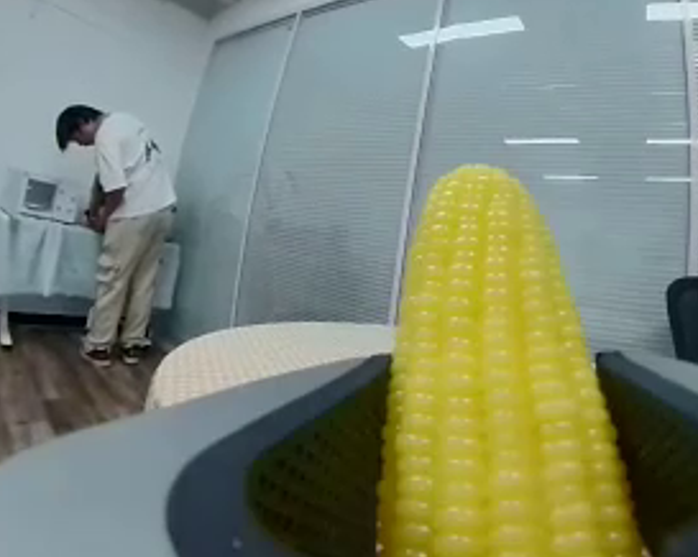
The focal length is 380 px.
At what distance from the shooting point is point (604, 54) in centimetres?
101.4

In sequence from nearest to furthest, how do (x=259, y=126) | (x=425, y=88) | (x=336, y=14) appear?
(x=425, y=88)
(x=336, y=14)
(x=259, y=126)

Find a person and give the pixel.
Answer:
[121, 221]

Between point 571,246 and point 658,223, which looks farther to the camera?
point 571,246

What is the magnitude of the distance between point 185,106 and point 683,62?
3.183 metres

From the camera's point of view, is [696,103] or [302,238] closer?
[696,103]

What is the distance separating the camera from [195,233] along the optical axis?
262.7 cm

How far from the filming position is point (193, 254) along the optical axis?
103.50 inches

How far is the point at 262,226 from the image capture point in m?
2.170

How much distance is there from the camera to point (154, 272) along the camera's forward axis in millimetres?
2450

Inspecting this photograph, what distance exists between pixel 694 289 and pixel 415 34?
1.594 metres

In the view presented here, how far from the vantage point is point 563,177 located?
1150 millimetres

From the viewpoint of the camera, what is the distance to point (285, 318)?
2.024 m

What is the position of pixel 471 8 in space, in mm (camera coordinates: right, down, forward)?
(482, -1191, 1376)

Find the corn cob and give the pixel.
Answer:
[504,545]

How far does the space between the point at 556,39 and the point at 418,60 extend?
25.52 inches

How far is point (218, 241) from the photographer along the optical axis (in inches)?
95.80

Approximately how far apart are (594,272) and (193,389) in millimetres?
1136

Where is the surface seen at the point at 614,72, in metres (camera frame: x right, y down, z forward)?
(0.910, -0.705, 0.997)
